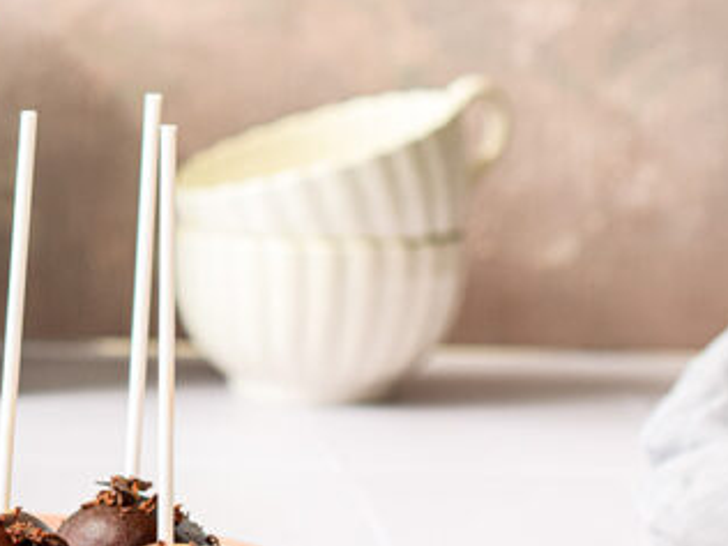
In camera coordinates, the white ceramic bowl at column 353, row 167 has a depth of 1.063 metres.
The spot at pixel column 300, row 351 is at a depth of 1.084 metres.
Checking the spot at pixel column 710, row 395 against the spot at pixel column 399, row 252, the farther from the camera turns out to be the spot at pixel column 399, row 252.
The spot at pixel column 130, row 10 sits 1.191 metres from the camera.
